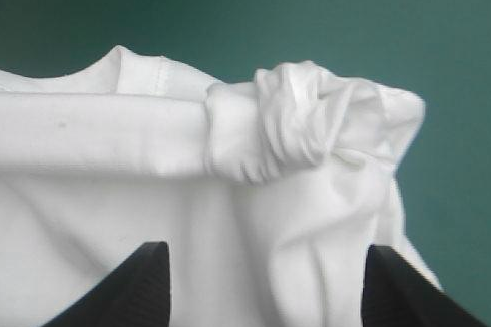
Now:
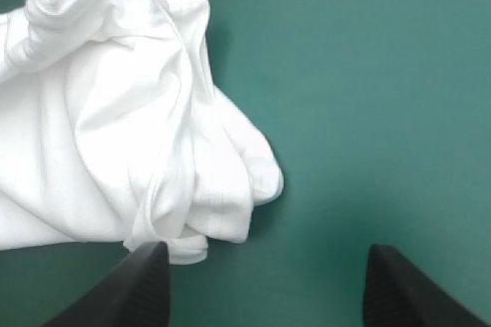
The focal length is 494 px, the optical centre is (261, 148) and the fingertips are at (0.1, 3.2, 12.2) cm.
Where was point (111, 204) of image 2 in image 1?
out of view
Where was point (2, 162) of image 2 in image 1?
[124, 242]
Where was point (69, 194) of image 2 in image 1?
[213, 308]
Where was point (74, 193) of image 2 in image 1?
[220, 309]
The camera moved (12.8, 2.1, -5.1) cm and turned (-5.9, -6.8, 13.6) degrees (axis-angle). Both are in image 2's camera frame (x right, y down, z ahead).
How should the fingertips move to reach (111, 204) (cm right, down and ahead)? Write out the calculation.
Same point in image 1: out of view, so can't triangulate
Estimated depth ~ 25.4 cm
Right of the camera = (x - centre x) * depth / focal length = (111 - 261) * 25.4 / 494 = -7.7 cm
Down from the camera = (y - centre y) * depth / focal length = (204 - 148) * 25.4 / 494 = 2.9 cm
From the fingertips = (right, down, depth) - fingertips = (-7.7, 2.9, 25.4) - (0.1, 3.2, 12.2) = (-7.8, -0.3, 13.2) cm
If I closed now, would that point be between the fingertips? no
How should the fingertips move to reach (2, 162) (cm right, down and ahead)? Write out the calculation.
Same point in image 1: (124, 242)
Lens distortion: small
Corrected for the turn = (124, 242) rotated by (5.9, 6.8, -13.6) degrees = (205, 211)
Parallax in x = 205 - 2 = 203 px
Pixels from centre = 205 - 261 = -56 px
Depth = (focal length * move right - pixels from centre * move ahead) / parallax = (494 * 12.8 - (-56) * (-5.1)) / 203 = (6323.2 - 285.6) / 203 = 6037.6 / 203 = 29.7 cm
Right of the camera ~ -15.4 cm
Down from the camera ~ 0.9 cm
From the fingertips = (right, down, depth) - fingertips = (-15.4, 0.9, 29.7) - (0.1, 3.2, 12.2) = (-15.5, -2.3, 17.5) cm
If I closed now, would that point be between the fingertips? no
